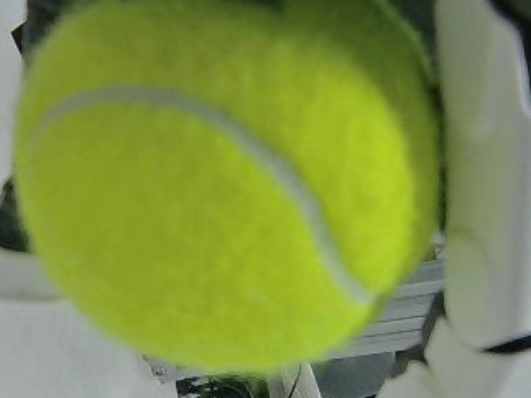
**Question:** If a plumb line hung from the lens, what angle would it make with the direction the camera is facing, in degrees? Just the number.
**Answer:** 75

